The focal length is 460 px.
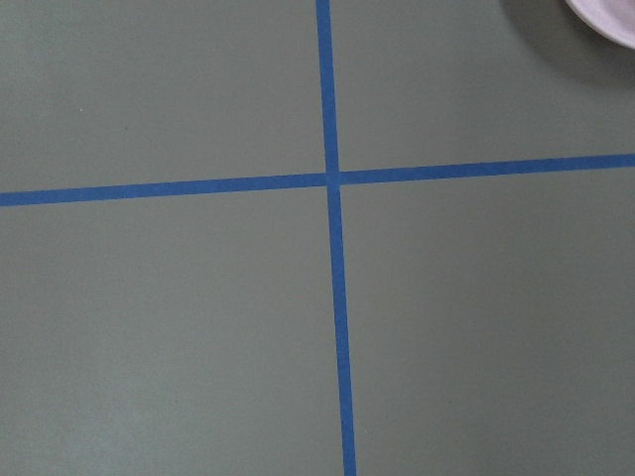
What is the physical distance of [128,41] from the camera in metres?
0.34

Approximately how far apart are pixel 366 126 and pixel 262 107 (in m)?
0.08

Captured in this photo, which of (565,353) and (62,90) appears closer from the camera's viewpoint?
(62,90)

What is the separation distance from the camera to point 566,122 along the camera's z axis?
1.150ft

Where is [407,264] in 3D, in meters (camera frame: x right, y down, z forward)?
(0.070, 0.019, 0.361)

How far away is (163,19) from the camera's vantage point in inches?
13.29

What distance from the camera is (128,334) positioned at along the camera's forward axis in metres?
0.36

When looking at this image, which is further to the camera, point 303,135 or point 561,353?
point 561,353

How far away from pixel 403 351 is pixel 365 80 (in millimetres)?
213

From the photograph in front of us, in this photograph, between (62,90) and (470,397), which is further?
(470,397)

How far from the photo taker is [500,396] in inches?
14.73

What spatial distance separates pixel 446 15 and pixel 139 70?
231mm

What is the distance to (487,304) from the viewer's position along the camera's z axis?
366 mm

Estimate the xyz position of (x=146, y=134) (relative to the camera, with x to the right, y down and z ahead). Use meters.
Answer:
(-0.129, -0.080, 0.347)

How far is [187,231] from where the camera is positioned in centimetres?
35.5

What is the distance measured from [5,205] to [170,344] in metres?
0.16

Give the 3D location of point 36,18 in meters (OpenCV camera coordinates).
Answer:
(-0.207, -0.163, 0.336)

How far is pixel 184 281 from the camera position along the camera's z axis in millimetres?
360

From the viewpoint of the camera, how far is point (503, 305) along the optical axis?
0.37 m

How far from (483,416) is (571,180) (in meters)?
0.20

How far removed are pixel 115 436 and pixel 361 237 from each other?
0.26 meters
